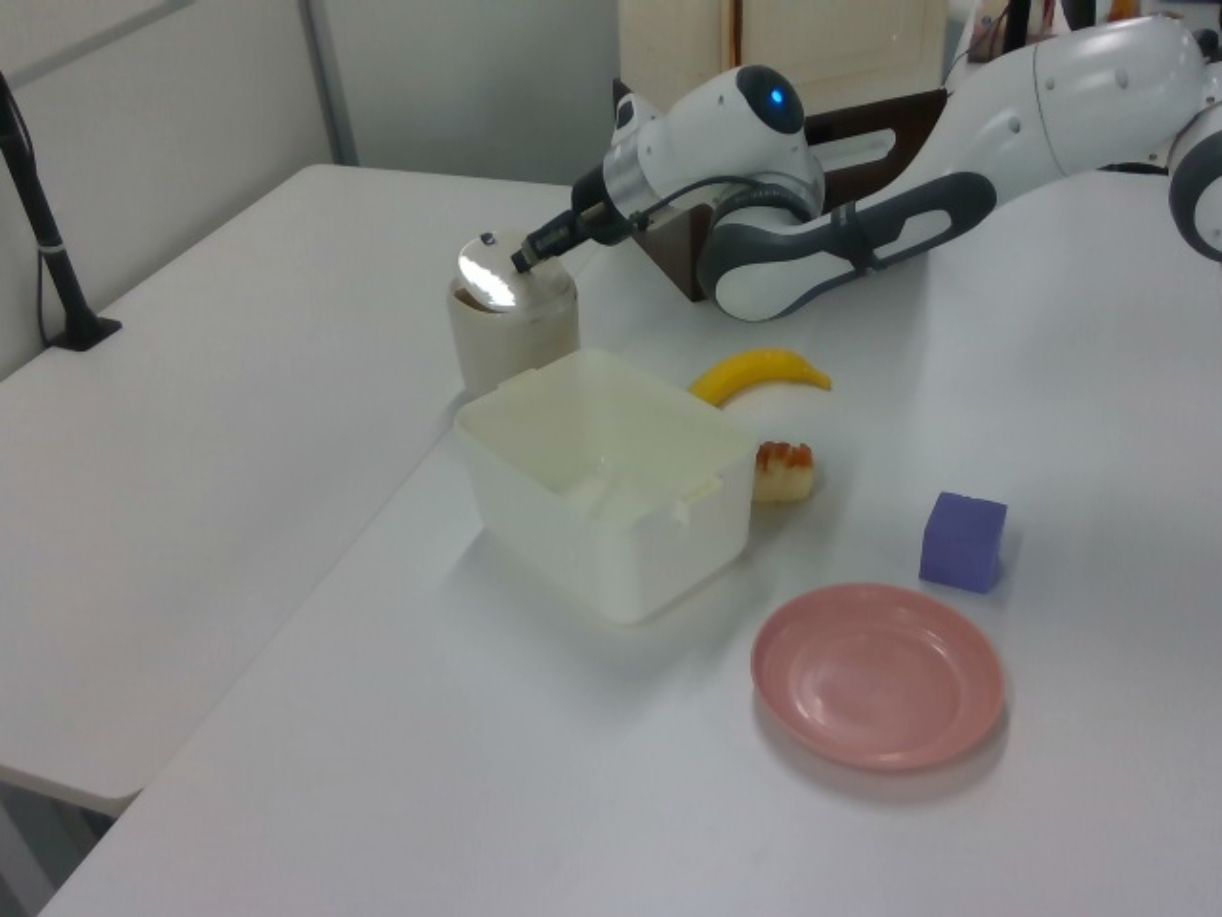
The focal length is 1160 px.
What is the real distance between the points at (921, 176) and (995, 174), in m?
0.06
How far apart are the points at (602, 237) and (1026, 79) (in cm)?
41.3
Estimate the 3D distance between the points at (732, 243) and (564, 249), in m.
0.23
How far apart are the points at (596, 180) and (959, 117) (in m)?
0.34
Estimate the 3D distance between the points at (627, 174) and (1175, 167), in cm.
45.7
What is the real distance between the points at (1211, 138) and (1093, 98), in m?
0.09
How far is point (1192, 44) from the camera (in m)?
0.87
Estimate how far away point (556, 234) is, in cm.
115.2
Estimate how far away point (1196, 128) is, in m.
0.88
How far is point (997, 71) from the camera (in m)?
0.93
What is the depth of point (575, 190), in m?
1.14
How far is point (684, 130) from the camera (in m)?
1.02
